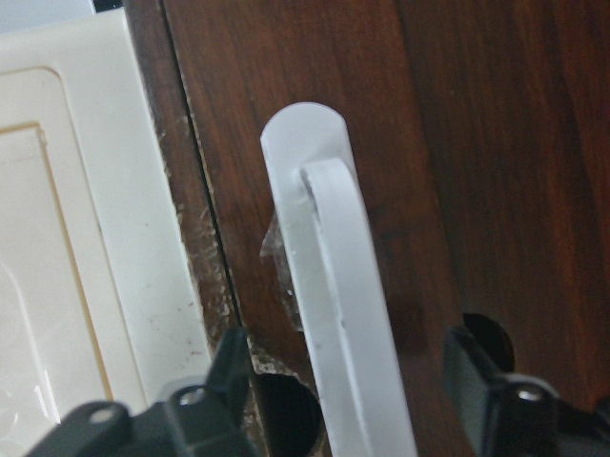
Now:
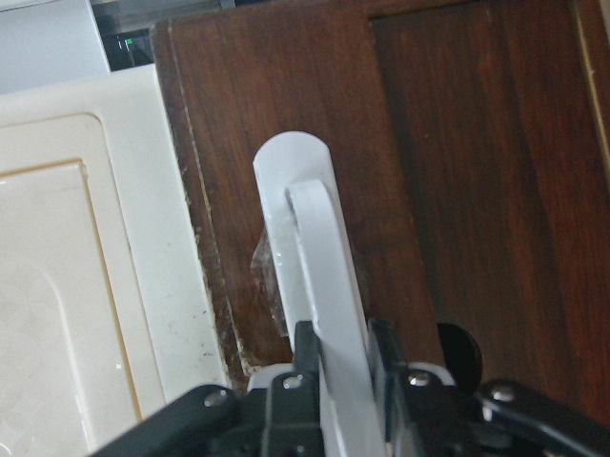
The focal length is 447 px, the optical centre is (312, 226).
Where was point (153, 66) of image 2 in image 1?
[123, 9]
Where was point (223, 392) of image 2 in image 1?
on the gripper
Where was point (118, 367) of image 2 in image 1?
[91, 368]
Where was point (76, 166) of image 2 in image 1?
[32, 132]
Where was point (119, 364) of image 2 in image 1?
[92, 365]
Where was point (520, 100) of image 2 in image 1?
[563, 49]
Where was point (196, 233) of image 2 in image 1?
[179, 212]
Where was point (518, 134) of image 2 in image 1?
[560, 90]
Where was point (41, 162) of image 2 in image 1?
out of view
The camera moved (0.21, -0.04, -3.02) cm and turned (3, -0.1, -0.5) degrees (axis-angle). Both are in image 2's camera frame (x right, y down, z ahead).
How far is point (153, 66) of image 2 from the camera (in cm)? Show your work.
Match in image 1: (123, 9)
Lens distortion: small
Without the rotation = (123, 9) rotated by (-3, 0.1, 0.5) degrees = (130, 36)
Parallax in y = 36 − 66 = -30 px
Pixels from centre = 36 − 226 = -190 px
Depth = (focal length × move down − pixels from centre × move ahead) / parallax = (447 × (-0.04) − (-190) × (-3.02)) / (-30) = (-17.88 − 573.8) / (-30) = -591.68 / (-30) = 19.7 cm
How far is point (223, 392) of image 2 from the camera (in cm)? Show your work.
Match in image 1: it moves with the camera, so can't triangulate
Depth by eye ≈ 10.5 cm
